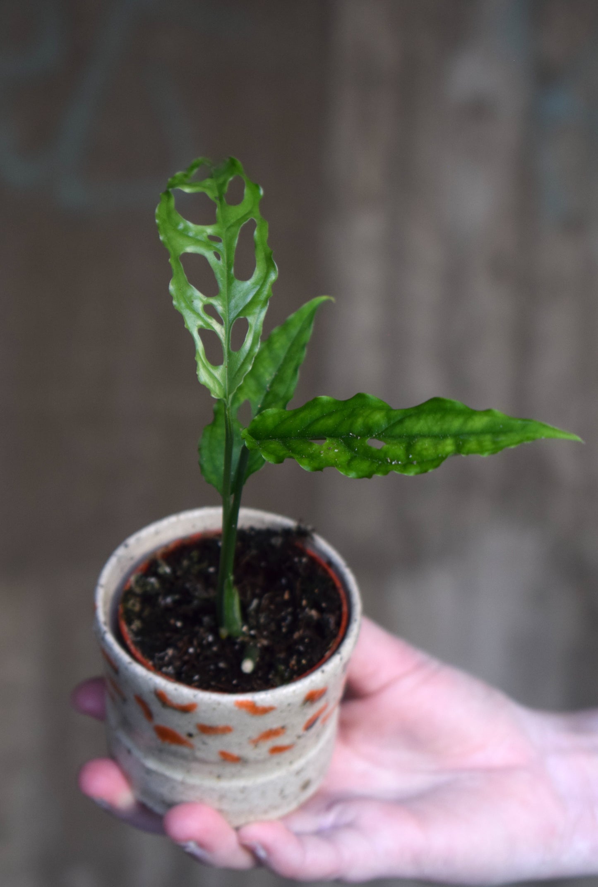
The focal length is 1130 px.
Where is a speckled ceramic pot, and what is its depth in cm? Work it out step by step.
Pixel: (212, 724)
Opposite edges: (138, 532), (273, 817)
Size in pixels = √((273 − 138)² + (817 − 532)²) = 315 px
True size ≈ 9.0 cm
Distance = focal length × true size / size in pixels = 1130 × 9.0 / 315 = 32.3 cm
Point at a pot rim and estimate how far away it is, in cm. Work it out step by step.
Pixel: (130, 565)
Opposite edges: (97, 589), (359, 607)
Size in pixels = √((359 − 97)² + (607 − 589)²) = 263 px
True size ≈ 7.8 cm
Distance = focal length × true size / size in pixels = 1130 × 7.8 / 263 = 33.5 cm
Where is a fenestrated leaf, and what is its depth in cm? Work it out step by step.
Pixel: (385, 426)
Opposite edges: (244, 436), (577, 436)
Size in pixels = 577 − 244 = 333 px
True size ≈ 7.8 cm
Distance = focal length × true size / size in pixels = 1130 × 7.8 / 333 = 26.5 cm
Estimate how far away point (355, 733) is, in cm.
38.8
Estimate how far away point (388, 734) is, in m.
0.39
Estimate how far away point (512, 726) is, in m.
0.39
